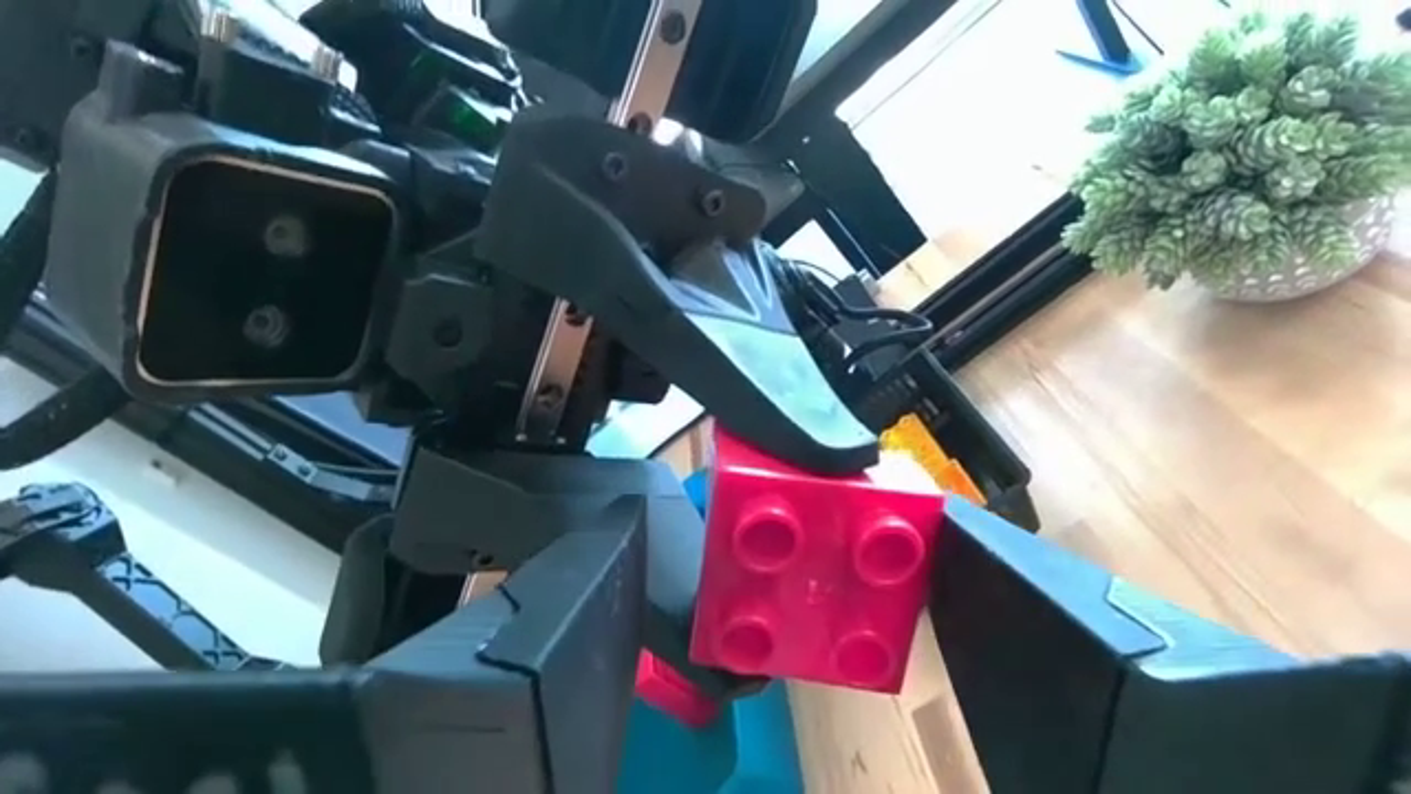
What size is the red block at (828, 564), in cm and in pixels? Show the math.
Physical size ≈ 3.0 cm
Endpoints: (705, 547), (926, 579)
Size in pixels = sqrt((926 - 705)^2 + (579 - 547)^2) = 223 px
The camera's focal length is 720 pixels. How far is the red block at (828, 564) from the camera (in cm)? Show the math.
Depth = focal length * physical size / size in pixels = 720 * 3.0 / 223 = 9.7 cm
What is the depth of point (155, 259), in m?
0.115
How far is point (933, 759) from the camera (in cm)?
35.6
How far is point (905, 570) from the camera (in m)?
0.095
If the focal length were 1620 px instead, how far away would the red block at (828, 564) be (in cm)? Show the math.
Depth = focal length * physical size / size in pixels = 1620 * 3.0 / 223 = 21.8 cm
